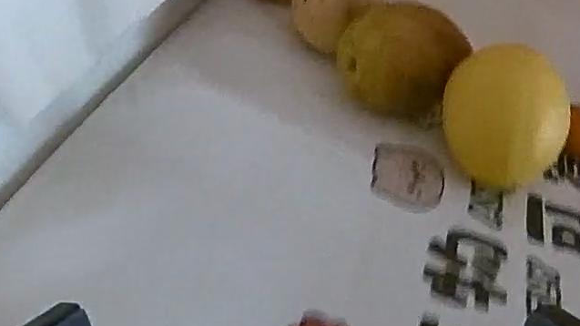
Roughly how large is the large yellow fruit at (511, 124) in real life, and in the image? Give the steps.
Actual size ≈ 5.6 cm
Opposite edges: (465, 60), (544, 169)
Size in the image = sqrt((544 - 465)^2 + (169 - 60)^2) = 135 px
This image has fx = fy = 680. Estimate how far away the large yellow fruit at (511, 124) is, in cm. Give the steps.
Distance from the camera = focal length * actual size / size in the image = 680 * 5.6 / 135 = 28.2 cm
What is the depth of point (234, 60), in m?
0.32
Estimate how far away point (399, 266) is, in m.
0.24
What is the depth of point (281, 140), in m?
0.28
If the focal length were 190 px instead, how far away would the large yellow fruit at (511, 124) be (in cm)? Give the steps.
Distance from the camera = focal length * actual size / size in the image = 190 * 5.6 / 135 = 7.9 cm
